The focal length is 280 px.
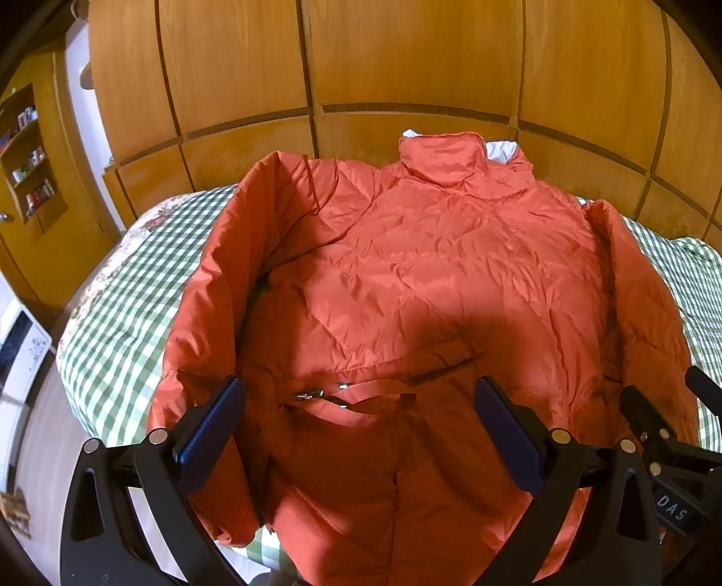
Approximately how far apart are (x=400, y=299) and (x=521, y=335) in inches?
4.04

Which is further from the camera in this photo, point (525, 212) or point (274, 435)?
point (525, 212)

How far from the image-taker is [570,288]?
0.218m

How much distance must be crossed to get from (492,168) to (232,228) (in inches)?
15.95

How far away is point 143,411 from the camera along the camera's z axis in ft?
0.653

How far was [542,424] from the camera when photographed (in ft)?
0.225

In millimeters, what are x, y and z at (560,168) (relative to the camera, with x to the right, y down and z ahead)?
(420, -280, 429)

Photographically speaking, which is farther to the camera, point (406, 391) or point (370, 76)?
point (370, 76)

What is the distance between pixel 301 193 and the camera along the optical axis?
346mm

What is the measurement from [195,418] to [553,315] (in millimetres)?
269

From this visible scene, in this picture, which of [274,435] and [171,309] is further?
[171,309]

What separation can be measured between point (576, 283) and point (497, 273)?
0.094 meters

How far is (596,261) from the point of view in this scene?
0.829 feet

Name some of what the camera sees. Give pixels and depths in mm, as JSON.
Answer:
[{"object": "pocket zipper", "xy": [316, 396], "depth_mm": 165}, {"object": "red-orange puffer jacket", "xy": [442, 280], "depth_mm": 228}, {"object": "panelled wooden wall", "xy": [406, 68], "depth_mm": 381}]

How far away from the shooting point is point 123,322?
28.2 centimetres

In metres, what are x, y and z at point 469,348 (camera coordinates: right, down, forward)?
(0.080, 0.036, 0.194)

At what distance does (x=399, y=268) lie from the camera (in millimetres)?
251

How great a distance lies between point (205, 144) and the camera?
55.6cm
